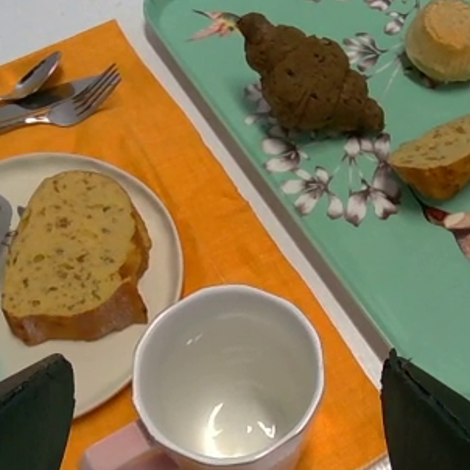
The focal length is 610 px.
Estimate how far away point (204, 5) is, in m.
0.539
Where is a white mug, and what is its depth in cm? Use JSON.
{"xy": [229, 363], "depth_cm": 33.0}
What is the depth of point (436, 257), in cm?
41.2
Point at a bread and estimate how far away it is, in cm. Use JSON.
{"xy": [77, 262], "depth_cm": 38.7}
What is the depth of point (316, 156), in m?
0.456
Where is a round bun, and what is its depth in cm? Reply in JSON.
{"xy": [450, 38], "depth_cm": 45.2}
